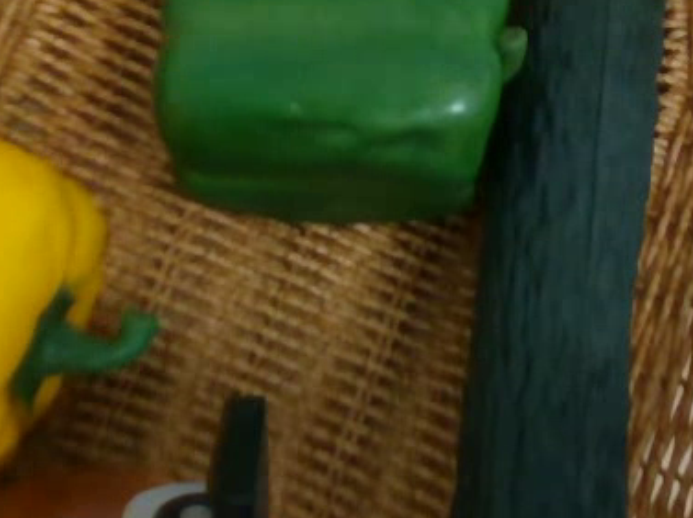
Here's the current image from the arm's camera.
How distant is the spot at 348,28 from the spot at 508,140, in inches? My estimate is 1.9 inches.
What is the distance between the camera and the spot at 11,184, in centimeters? 22.7 centimeters from the camera.
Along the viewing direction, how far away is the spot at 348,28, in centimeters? Maybe 23.8 centimeters.
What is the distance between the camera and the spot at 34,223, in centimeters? The depth is 22.5 centimeters.
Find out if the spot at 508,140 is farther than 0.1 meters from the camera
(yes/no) yes
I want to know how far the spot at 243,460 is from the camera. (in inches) About 6.0 inches.
